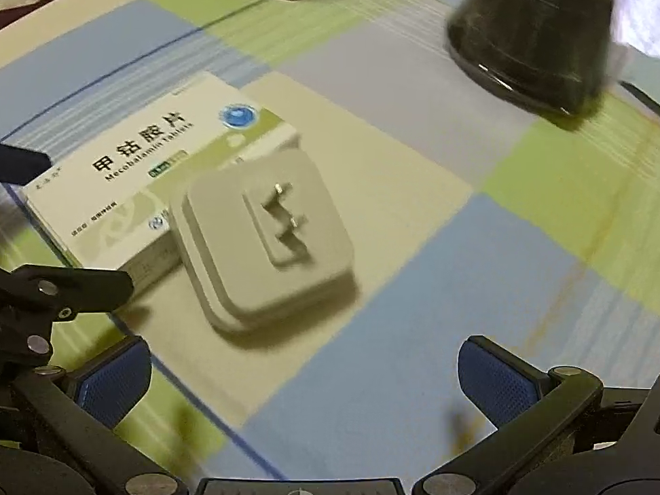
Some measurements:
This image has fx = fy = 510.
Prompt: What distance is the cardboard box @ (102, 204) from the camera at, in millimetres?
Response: 208 millimetres

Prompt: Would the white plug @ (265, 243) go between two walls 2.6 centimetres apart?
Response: no

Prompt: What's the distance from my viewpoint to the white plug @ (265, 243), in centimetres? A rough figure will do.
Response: 18 centimetres

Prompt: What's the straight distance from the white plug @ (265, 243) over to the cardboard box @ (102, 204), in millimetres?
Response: 78 millimetres

